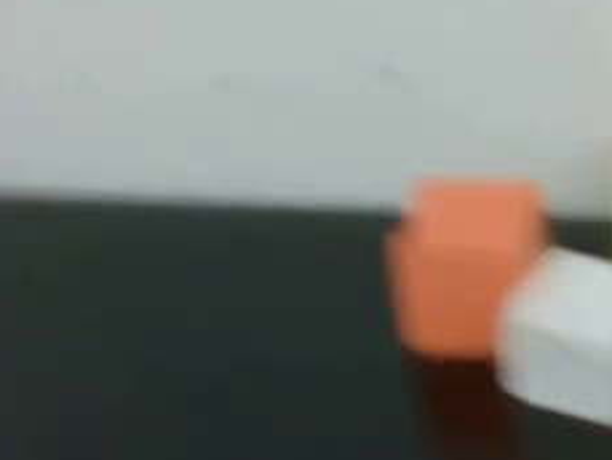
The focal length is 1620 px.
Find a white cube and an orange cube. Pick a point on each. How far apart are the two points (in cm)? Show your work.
White cube: at (591, 330), depth ≈ 41.1 cm
Orange cube: at (474, 236), depth ≈ 43.8 cm
Offset across the image ≈ 3.7 cm
Depth offset = 43.8 - 41.1 = 2.7 cm
Distance = √(offset across the image² + depth offset²) = √(3.7² + 2.7²) = 4.6 cm
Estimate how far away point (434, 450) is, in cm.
42.0
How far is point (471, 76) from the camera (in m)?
0.505
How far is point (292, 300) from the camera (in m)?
0.490
